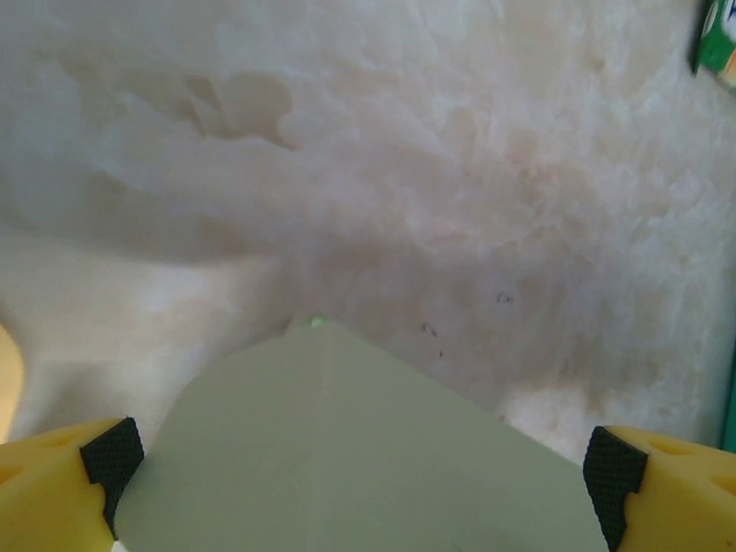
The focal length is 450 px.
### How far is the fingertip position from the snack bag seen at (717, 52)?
The gap is 37.3 cm.

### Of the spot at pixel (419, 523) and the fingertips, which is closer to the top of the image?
The fingertips are closer to the top edge than the spot at pixel (419, 523).

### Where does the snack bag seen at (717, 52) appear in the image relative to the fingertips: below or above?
In the image, the snack bag seen at (717, 52) is above the fingertips.

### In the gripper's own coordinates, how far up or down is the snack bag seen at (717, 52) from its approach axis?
Shift 7.7 cm up.

